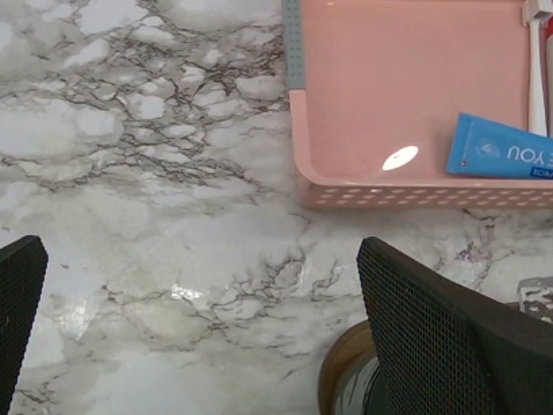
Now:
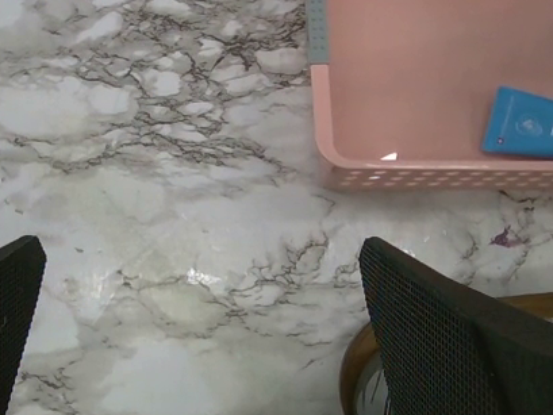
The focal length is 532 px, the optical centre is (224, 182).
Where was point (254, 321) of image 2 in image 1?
[235, 333]
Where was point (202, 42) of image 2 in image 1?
[185, 69]
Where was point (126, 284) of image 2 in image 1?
[111, 299]
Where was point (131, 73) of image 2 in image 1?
[117, 97]
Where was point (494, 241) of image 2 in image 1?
[458, 256]
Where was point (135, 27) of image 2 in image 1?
[121, 54]
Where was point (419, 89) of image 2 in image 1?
[388, 115]
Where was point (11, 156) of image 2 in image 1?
out of view
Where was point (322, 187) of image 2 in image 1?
[299, 205]
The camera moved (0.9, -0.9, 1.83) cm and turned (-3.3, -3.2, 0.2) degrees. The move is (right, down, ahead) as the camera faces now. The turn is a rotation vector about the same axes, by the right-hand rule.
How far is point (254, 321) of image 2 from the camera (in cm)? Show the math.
Same point in image 1: (235, 333)
Lens distortion: small
Without the rotation = (235, 333) rotated by (3.3, 3.2, -0.2) degrees = (265, 301)
Disparity in y = 301 - 321 = -20 px
Pixels from centre = 301 - 182 = 119 px
Depth = (focal length × move down - pixels from centre × move ahead) / disparity = (532 × (-0.9) - 119 × 1.83) / (-20) = (-478.8 - 217.77) / (-20) = -696.57 / (-20) = 34.8 cm
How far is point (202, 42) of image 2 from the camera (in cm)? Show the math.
Same point in image 1: (185, 69)
Lens distortion: small
Without the rotation = (185, 69) rotated by (3.3, 3.2, -0.2) degrees = (214, 37)
Disparity in x = 214 - 202 = 12 px
Pixels from centre = 214 - 224 = -10 px
Depth = (focal length × move right - pixels from centre × move ahead) / disparity = (532 × 0.9 - (-10) × 1.83) / 12 = (478.8 - (-18.3)) / 12 = 497.1 / 12 = 41.4 cm
